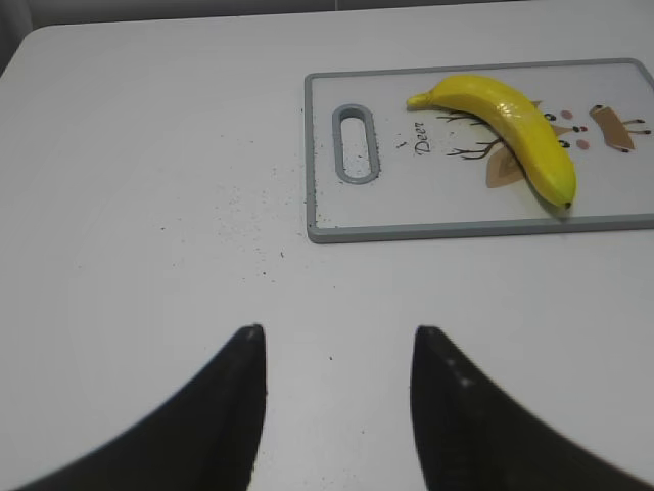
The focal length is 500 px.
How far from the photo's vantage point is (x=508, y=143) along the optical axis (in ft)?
1.499

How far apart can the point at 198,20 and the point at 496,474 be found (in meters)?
0.681

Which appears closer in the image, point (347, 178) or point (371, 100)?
point (347, 178)

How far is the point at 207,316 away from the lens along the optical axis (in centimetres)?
36.6

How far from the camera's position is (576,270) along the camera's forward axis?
0.376m

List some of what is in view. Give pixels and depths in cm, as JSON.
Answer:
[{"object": "board", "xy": [461, 210], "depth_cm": 41.3}]

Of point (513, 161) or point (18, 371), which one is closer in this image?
point (18, 371)

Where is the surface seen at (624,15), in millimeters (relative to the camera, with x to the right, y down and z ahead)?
(344, -250, 590)

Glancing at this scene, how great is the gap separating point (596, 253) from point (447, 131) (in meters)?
0.170

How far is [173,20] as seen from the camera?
65.2 centimetres

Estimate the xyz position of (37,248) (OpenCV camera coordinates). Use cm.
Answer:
(-24.1, 1.5, 41.6)

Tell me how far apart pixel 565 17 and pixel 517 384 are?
18.46 inches

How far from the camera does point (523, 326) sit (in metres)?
0.348

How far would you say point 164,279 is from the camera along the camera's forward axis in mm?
389

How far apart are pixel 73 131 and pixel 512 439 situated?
1.779 ft

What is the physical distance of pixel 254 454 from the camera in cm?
10.8

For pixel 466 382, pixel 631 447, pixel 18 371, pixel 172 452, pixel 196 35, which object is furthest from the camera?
pixel 196 35

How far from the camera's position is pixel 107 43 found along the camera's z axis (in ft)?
2.042
